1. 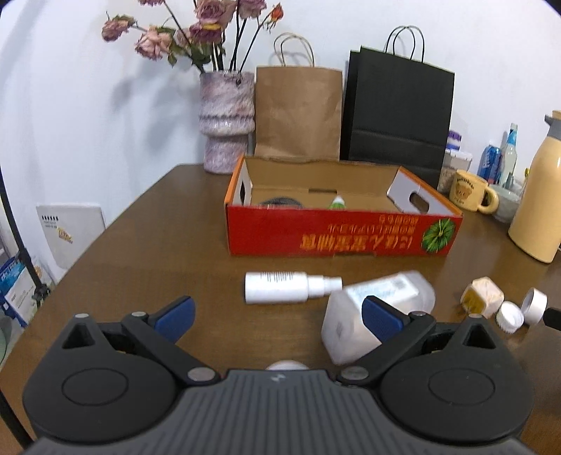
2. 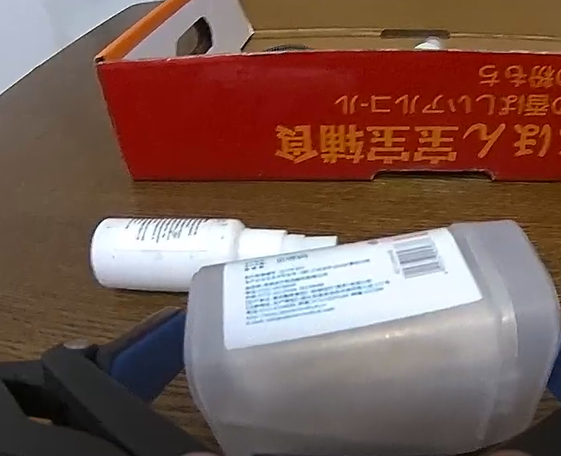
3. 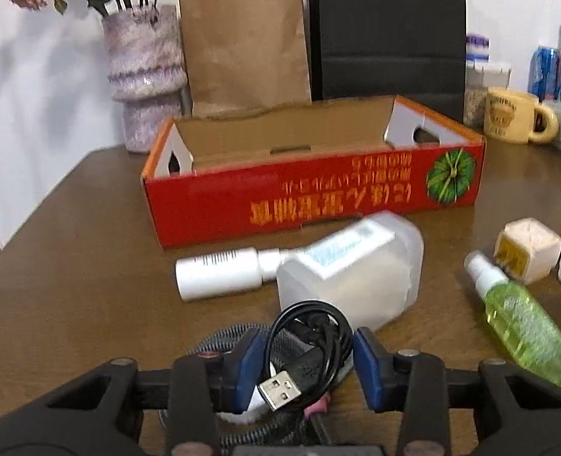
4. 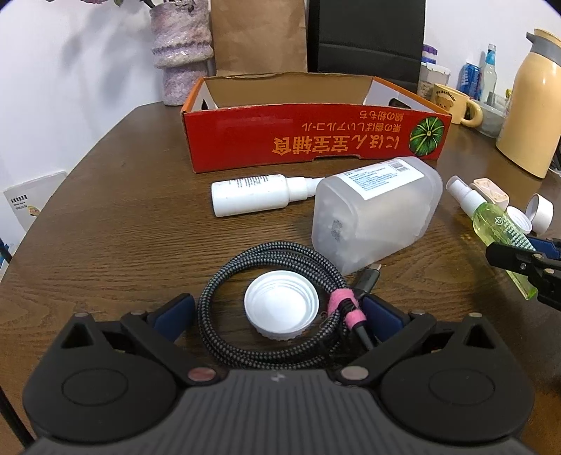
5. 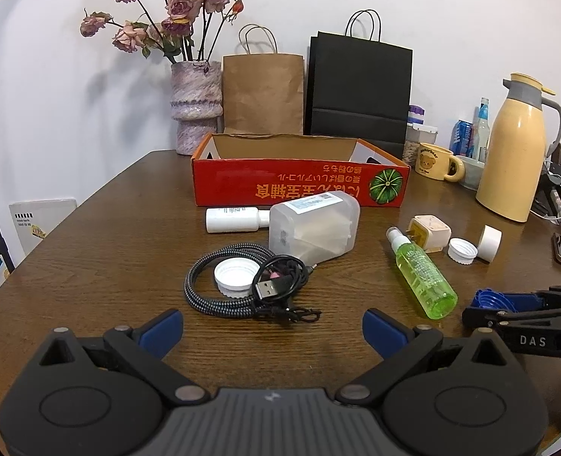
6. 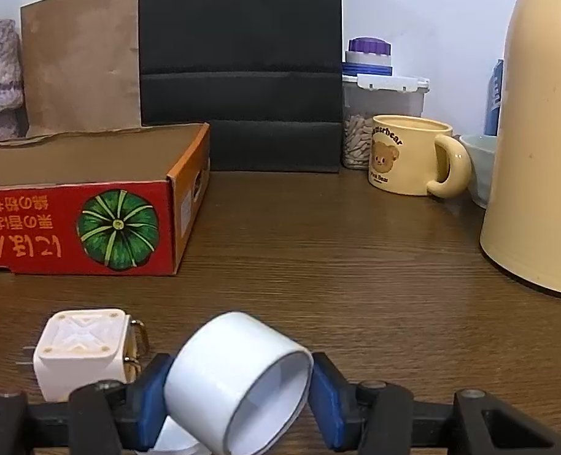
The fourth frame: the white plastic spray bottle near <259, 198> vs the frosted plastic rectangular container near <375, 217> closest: frosted plastic rectangular container
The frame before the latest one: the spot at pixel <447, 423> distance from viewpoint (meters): 0.04
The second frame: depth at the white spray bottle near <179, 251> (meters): 0.20
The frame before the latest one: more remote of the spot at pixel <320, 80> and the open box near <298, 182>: spot at pixel <320, 80>
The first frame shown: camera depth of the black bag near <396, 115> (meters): 0.51
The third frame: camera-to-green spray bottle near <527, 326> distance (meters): 0.19
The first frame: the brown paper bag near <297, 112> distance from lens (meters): 0.56
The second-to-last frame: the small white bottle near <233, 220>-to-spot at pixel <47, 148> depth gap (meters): 0.39
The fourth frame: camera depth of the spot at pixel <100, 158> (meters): 0.32
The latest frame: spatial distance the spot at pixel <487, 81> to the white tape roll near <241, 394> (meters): 0.68
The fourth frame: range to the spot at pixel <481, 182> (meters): 0.21
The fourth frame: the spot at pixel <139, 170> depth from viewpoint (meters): 0.29
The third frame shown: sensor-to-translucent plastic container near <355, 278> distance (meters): 0.21
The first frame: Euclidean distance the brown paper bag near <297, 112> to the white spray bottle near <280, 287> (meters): 0.46
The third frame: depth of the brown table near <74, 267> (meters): 0.34
